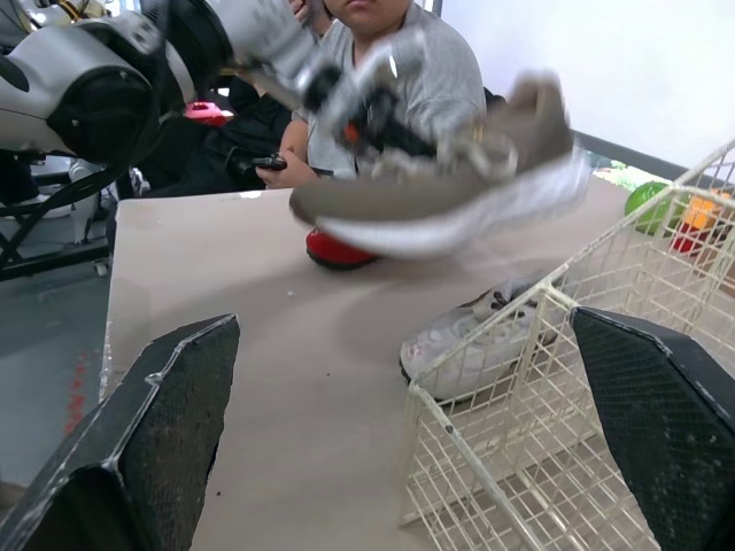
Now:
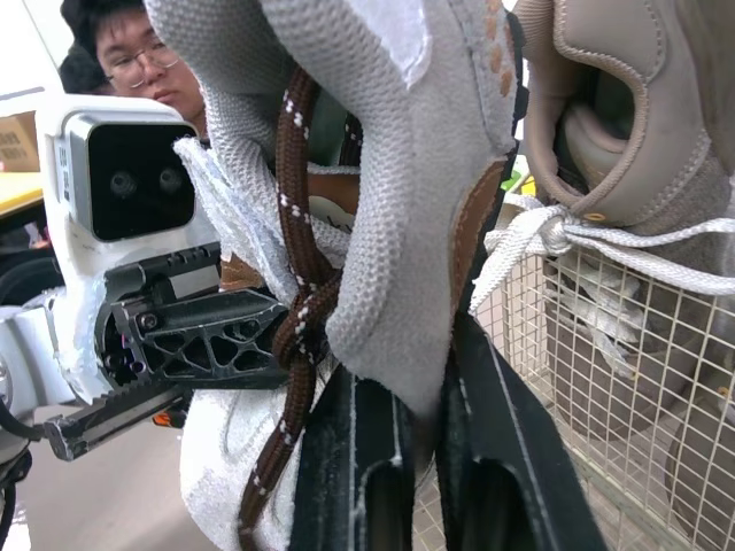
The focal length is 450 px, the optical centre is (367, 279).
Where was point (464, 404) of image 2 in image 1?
on the gripper
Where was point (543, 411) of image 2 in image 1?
on the gripper
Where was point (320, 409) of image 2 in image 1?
on the gripper
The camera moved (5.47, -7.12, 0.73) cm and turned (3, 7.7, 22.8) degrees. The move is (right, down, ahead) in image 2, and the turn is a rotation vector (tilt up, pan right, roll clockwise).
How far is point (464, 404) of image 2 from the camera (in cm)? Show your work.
Match in image 1: it moves with the camera, so can't triangulate
Estimated depth: about 6.0 cm
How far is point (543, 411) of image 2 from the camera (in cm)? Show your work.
Match in image 1: it moves with the camera, so can't triangulate
Estimated depth: about 6.1 cm
